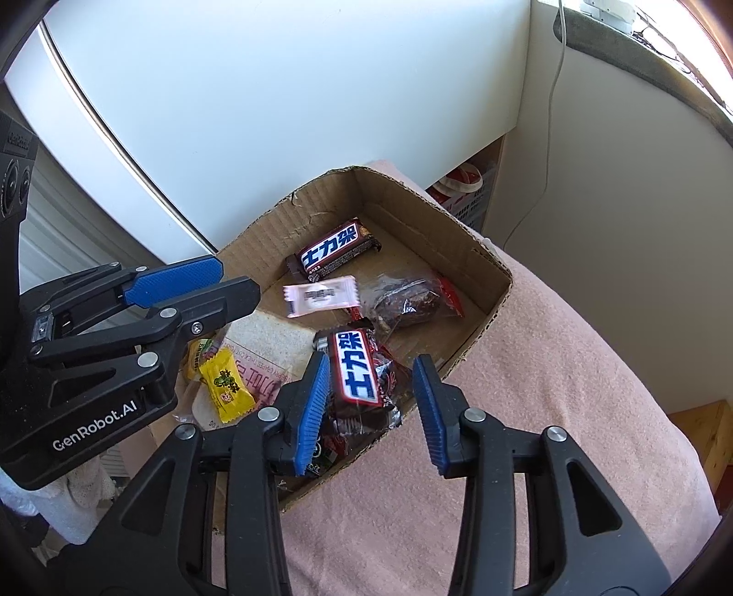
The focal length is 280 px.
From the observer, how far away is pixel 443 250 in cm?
20.4

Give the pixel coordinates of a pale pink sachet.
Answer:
[321,296]

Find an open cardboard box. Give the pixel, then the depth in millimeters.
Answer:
(497, 271), 161 millimeters

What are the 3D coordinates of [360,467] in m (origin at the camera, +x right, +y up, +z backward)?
(-0.006, -0.125, -0.173)

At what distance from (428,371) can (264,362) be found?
120 mm

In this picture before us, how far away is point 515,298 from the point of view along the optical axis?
0.685 ft

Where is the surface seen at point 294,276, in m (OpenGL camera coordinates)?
(-0.061, 0.012, -0.227)

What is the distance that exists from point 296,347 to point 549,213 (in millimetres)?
673

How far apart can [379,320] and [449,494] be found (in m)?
0.135

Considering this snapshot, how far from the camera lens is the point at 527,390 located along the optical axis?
176 mm

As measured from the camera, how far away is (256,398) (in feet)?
0.540

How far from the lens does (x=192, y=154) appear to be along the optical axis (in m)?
0.176

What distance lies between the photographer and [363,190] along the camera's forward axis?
23.8 centimetres

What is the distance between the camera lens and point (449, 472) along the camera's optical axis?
2.50 inches

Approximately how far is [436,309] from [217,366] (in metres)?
0.155

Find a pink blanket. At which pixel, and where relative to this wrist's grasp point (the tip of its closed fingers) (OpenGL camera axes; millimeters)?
(550, 367), offset (138, -21, -49)

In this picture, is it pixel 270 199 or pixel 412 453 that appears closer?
pixel 412 453

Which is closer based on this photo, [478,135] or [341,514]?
[341,514]

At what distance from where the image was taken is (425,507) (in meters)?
0.152
